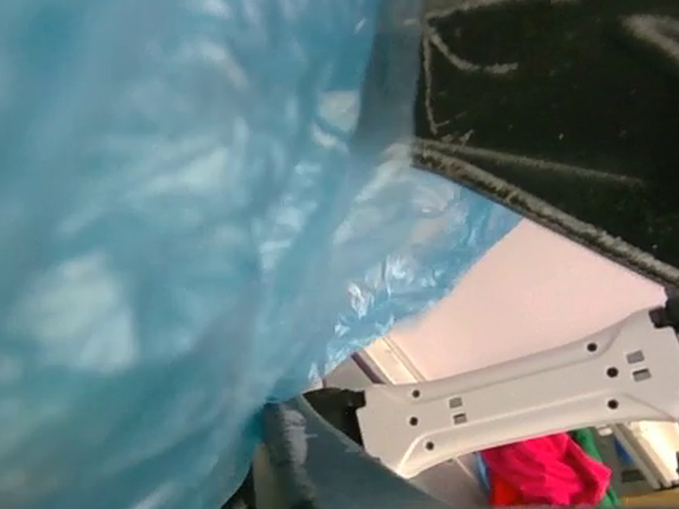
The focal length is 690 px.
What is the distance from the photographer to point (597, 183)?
0.315ft

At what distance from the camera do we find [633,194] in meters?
0.099

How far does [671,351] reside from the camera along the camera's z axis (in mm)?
431

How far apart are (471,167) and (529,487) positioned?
836mm

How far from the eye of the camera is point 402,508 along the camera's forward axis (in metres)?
0.073

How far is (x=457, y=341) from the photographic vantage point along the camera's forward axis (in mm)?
821

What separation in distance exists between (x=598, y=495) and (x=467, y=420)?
1.578ft

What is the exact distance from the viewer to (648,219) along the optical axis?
10.0 centimetres

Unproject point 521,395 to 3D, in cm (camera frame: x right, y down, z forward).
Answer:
(11.1, 8.9, 45.3)

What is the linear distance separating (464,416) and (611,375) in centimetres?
9.0

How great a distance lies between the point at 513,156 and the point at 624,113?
0.042 feet

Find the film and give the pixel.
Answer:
(10, 271)

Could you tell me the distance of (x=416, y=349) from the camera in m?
0.845

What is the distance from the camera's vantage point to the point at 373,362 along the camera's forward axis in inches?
30.92

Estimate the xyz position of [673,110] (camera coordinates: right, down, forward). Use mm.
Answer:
(37, -16, 86)
